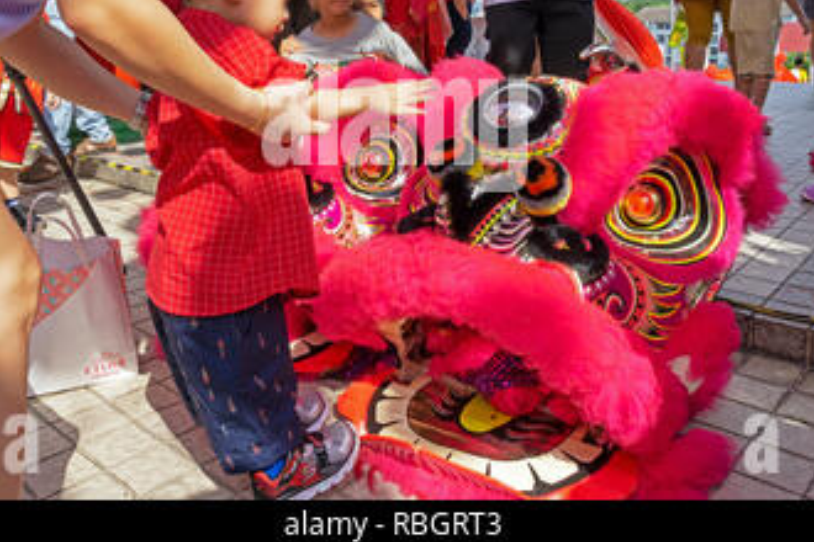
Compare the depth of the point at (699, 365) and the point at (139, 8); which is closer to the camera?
the point at (139, 8)

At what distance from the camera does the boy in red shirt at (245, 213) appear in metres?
1.18 metres

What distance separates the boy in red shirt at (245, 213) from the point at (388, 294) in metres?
0.27 metres

